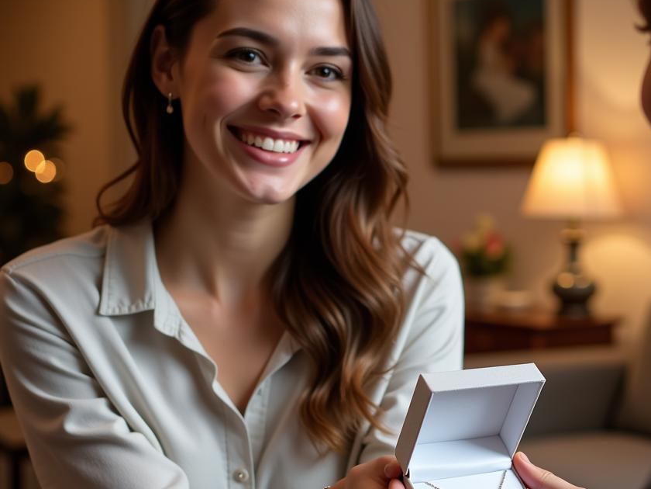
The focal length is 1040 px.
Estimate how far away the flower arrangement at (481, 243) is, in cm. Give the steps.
Endpoints: (485, 215), (484, 278)
Actual size ≈ 28.5 cm
Size in the image = √((485 − 484)² + (278 − 215)²) = 63 px
Depth = focal length × actual size / size in the image = 1040 × 28.5 / 63 = 470.5 cm
